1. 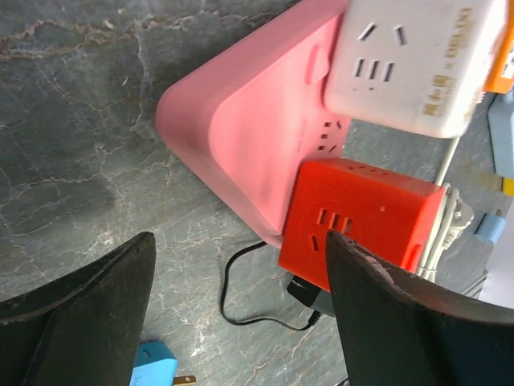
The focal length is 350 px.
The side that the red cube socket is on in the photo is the right.
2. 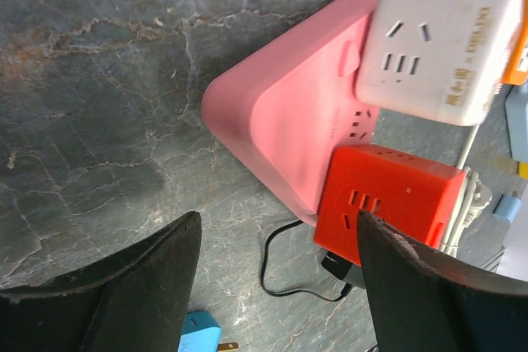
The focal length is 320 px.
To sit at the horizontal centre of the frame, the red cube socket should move left.
